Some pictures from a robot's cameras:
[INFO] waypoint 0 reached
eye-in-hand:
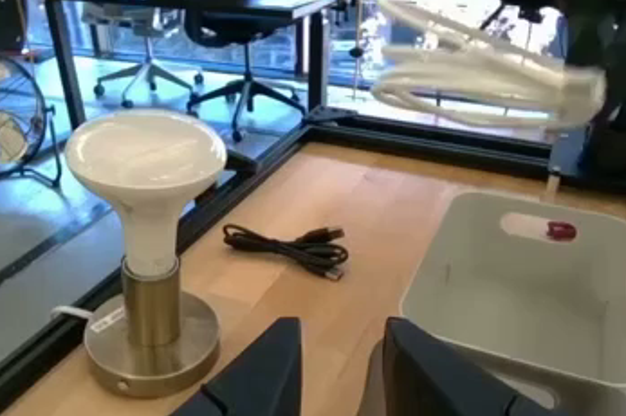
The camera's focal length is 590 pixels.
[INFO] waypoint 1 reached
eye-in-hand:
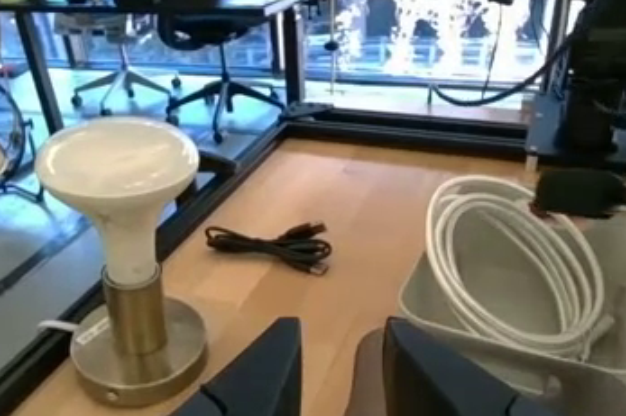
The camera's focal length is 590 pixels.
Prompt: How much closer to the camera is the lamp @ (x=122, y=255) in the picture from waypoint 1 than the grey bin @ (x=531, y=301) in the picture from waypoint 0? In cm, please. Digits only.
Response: 10.8

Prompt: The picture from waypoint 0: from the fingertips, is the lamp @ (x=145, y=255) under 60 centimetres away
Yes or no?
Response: Yes.

